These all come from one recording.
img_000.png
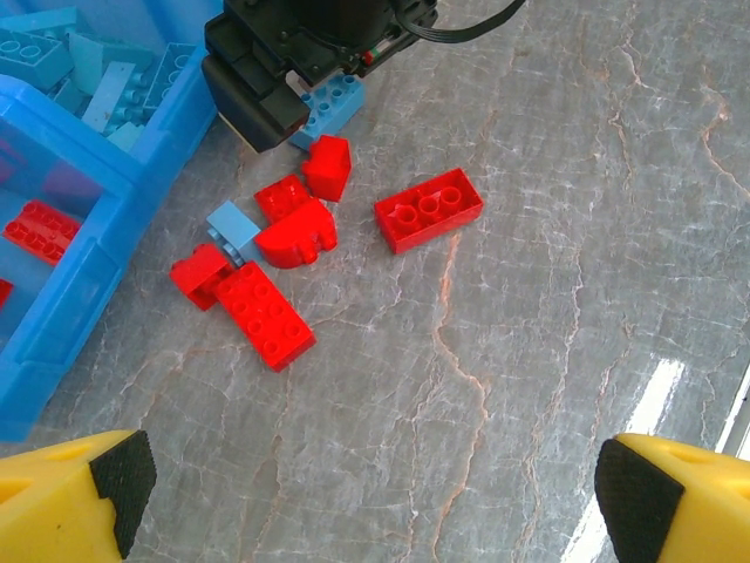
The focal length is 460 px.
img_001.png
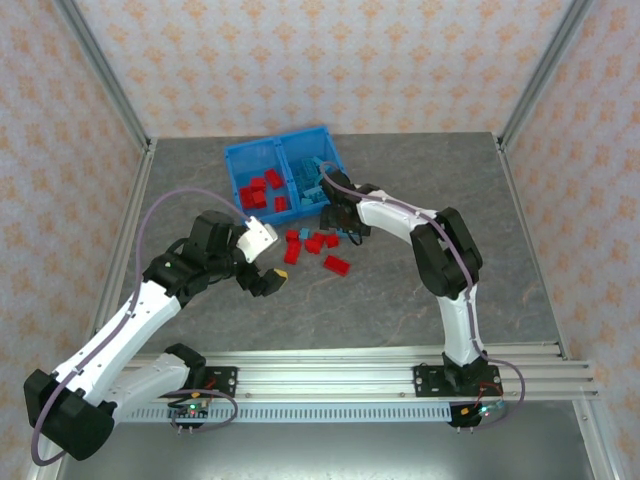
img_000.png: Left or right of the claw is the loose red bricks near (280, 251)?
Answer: left
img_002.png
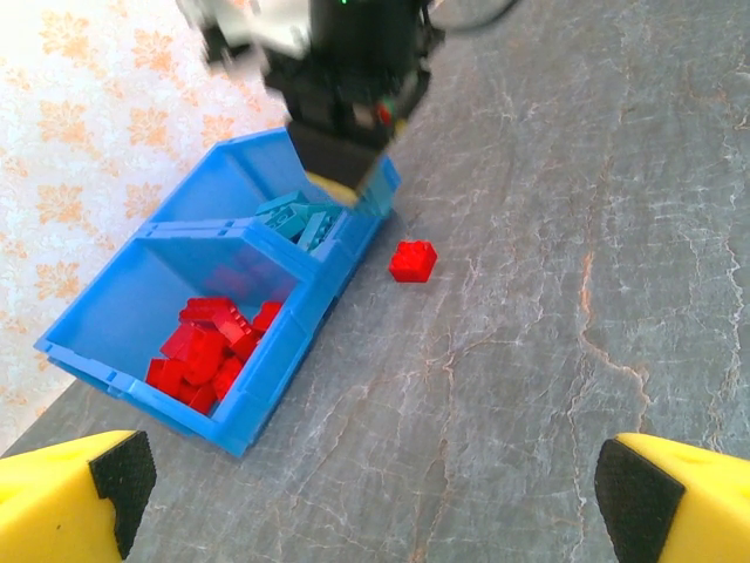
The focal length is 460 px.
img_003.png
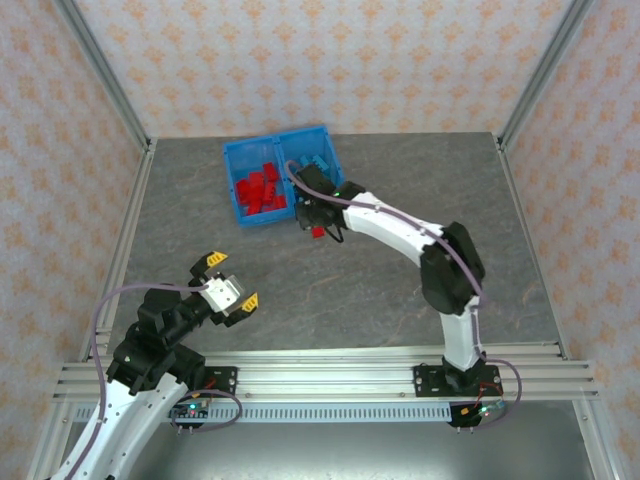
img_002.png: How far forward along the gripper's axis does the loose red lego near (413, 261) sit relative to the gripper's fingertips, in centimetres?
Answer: 30.0
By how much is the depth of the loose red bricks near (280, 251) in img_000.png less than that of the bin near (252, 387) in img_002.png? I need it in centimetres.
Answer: 6.6
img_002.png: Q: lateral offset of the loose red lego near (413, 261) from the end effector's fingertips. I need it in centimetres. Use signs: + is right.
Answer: 3.2
